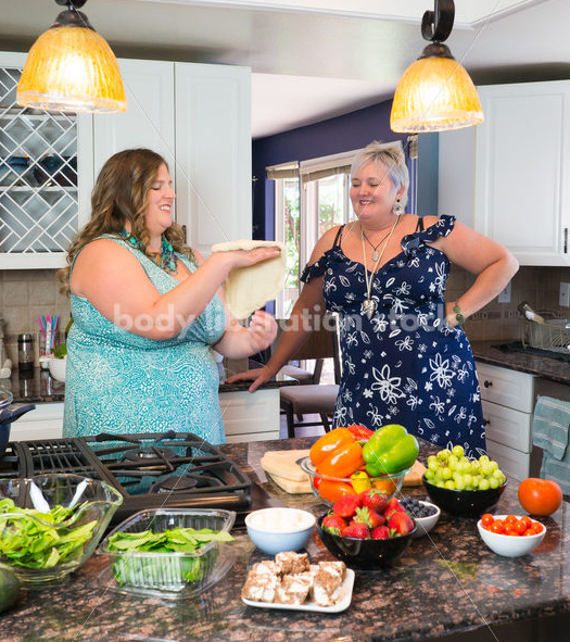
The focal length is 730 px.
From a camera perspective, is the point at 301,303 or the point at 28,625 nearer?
the point at 28,625

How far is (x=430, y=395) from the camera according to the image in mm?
2468

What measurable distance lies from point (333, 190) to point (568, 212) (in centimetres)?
389

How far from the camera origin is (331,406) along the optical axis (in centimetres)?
452

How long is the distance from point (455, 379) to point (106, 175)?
1340 mm

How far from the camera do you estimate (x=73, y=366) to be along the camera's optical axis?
201cm

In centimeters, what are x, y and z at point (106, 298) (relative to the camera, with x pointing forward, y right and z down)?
(182, -45, -6)

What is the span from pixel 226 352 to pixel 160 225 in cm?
42

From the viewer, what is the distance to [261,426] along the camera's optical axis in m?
2.96

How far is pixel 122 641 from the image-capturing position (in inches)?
36.3

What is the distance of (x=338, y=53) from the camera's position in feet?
10.3

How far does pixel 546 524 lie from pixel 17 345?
254cm

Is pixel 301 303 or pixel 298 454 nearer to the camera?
pixel 298 454

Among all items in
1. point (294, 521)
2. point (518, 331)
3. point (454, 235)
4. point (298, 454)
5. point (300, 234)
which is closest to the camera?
point (294, 521)

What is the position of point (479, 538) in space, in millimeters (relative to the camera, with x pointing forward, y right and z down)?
(1270, 341, 380)

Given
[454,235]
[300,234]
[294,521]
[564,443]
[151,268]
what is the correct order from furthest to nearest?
[300,234]
[564,443]
[454,235]
[151,268]
[294,521]

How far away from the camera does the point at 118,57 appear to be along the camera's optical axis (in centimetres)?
317

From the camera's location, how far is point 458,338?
2.55 m

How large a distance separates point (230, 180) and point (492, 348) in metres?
1.69

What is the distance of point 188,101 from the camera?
3.03 metres

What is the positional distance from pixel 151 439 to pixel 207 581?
0.70m

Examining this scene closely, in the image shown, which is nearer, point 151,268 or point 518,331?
point 151,268

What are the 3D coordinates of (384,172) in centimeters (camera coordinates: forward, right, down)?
(244, 34, -50)
